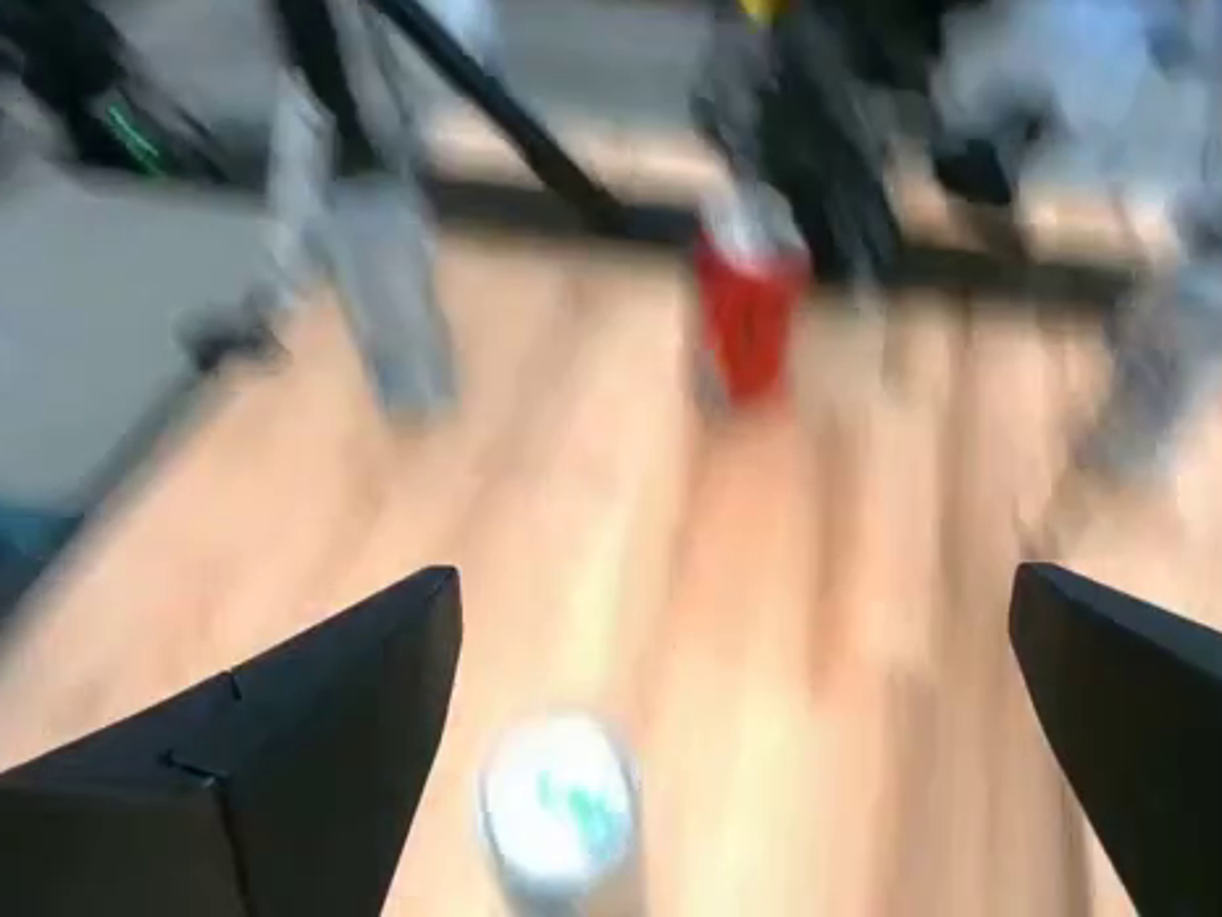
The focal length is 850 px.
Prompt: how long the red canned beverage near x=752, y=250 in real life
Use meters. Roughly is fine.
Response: Around 0.13 m.

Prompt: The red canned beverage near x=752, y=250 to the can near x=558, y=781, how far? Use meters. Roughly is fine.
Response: Around 0.31 m.

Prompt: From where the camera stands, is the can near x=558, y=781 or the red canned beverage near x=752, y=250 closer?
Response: The can.

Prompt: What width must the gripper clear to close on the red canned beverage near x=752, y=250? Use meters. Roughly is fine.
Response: Around 0.06 m.

